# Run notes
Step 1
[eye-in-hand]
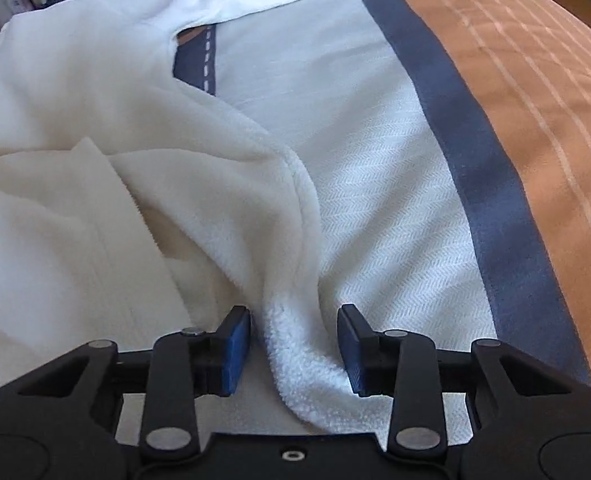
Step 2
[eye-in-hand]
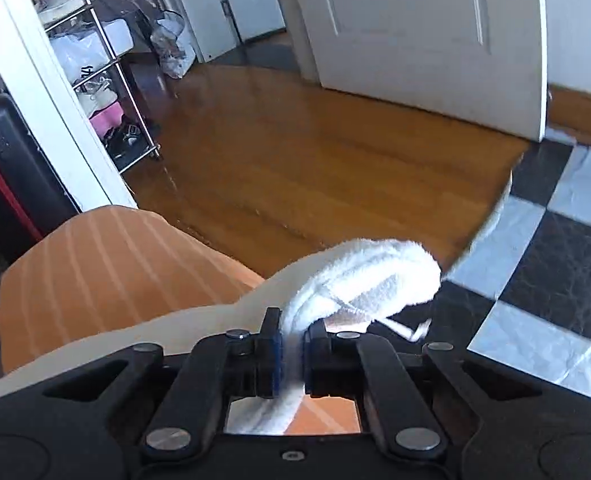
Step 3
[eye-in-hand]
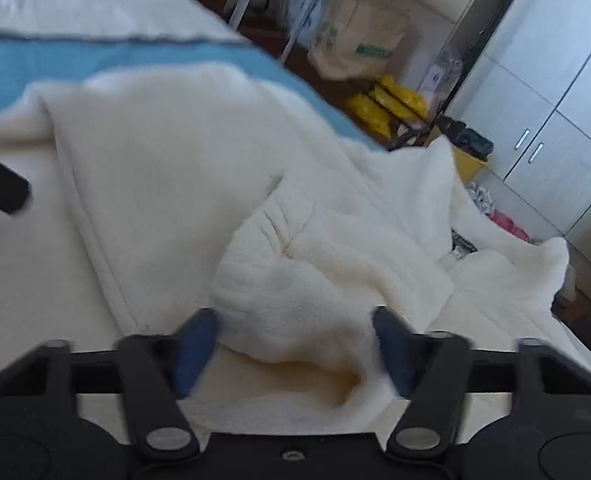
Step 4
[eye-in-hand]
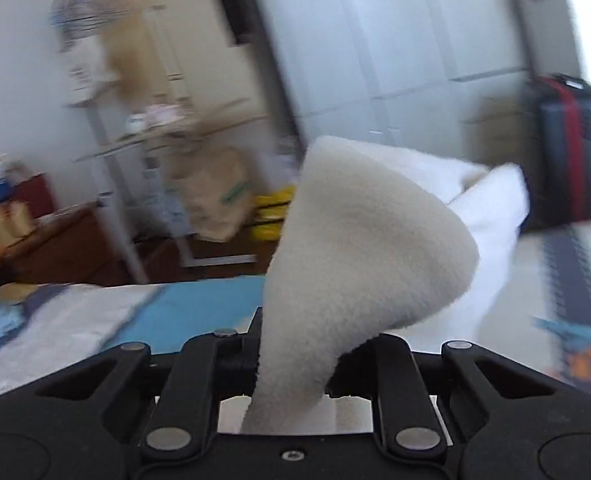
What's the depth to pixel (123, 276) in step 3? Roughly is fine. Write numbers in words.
Eighteen centimetres.

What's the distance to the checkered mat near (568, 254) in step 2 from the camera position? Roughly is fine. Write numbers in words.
Seventy-four centimetres.

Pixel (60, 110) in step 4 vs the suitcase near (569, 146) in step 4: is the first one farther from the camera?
Yes.

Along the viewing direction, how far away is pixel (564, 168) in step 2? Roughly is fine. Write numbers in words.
Ninety centimetres.

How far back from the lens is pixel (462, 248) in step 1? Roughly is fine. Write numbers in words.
Seventeen centimetres.

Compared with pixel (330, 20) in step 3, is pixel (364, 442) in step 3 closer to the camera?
Yes.

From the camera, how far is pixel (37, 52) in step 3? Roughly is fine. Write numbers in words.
Thirty-four centimetres.

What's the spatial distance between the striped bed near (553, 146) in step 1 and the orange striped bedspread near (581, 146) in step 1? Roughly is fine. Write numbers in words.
Two centimetres.

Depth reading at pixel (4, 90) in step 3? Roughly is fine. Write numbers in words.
Twenty-eight centimetres.

